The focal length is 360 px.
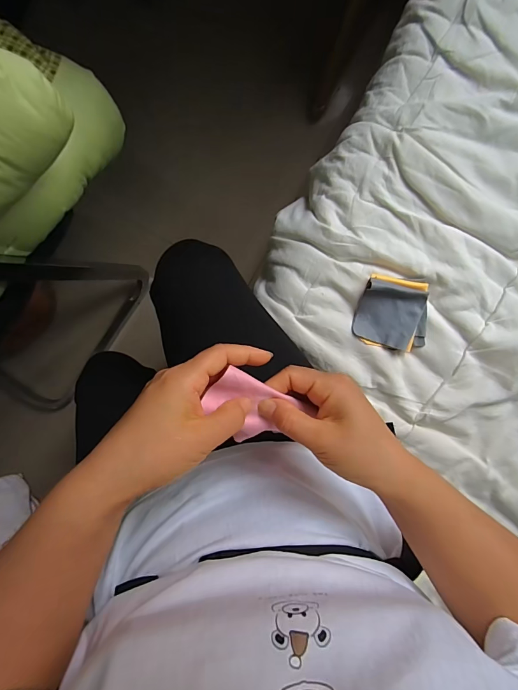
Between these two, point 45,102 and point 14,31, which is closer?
point 45,102

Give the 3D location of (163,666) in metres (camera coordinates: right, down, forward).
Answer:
(-0.047, 0.159, 0.174)

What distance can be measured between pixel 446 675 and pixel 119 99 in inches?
50.49

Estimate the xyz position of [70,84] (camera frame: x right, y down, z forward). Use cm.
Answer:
(-24.3, -33.7, 47.8)

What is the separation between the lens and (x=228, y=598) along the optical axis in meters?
0.22

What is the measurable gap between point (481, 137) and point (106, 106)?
0.50 meters

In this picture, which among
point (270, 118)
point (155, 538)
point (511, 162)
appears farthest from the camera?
point (270, 118)

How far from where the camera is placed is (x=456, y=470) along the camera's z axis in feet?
1.55

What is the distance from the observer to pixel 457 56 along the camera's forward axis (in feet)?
1.37

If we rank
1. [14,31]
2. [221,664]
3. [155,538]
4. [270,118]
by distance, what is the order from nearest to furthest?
[221,664]
[155,538]
[14,31]
[270,118]

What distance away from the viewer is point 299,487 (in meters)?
0.33

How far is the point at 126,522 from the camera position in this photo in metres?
0.33

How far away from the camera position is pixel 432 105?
0.42 meters

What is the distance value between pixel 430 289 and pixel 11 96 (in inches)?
18.54

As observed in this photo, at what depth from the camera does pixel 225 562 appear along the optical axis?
247mm

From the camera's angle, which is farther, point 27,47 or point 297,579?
point 27,47

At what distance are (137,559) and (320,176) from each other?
1.632ft

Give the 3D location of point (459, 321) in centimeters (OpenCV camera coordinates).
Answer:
(26.2, -2.9, 45.8)

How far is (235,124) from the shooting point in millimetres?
945

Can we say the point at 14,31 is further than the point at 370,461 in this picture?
Yes

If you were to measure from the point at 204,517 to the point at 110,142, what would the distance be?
528mm

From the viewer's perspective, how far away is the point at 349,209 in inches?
17.99

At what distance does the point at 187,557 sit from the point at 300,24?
1016 mm
